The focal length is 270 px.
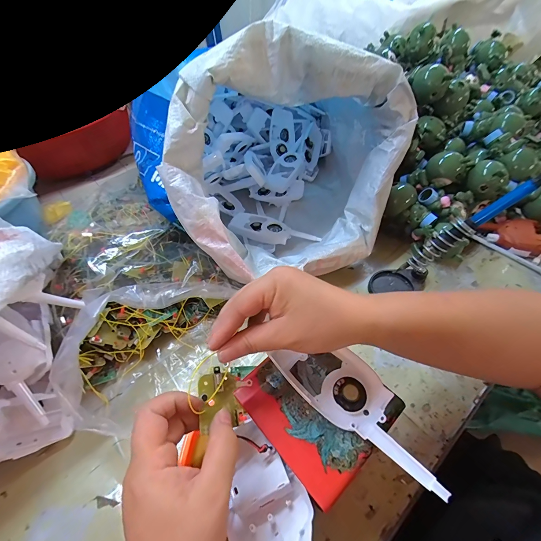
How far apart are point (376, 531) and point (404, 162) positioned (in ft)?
1.718

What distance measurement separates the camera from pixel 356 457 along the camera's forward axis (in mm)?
217

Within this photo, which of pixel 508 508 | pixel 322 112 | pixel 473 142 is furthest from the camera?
pixel 322 112

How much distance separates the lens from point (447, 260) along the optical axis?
17.41 inches

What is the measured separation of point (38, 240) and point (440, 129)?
629 millimetres

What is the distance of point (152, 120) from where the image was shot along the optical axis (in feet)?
1.362

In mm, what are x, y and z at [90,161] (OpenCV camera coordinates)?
(-488, -294, 739)

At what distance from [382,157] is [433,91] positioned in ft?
0.680

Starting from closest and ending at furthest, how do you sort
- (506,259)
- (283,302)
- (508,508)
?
(283,302) < (508,508) < (506,259)

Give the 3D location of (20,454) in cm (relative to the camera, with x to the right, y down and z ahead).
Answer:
(-27.1, 20.0, 29.6)

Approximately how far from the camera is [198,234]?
34.6cm

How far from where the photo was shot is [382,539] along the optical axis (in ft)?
0.818

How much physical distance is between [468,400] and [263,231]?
0.369m

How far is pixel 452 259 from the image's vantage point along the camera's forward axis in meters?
0.435

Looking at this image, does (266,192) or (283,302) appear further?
(266,192)

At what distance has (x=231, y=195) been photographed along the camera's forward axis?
58.9 centimetres

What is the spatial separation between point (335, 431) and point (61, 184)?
2.792 feet

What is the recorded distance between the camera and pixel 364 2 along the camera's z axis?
75.8cm

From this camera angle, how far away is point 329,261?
398 mm

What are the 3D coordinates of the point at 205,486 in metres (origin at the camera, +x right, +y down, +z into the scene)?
(-0.040, 0.131, 0.166)

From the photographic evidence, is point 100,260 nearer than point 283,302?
No

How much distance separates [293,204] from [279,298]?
40.2cm
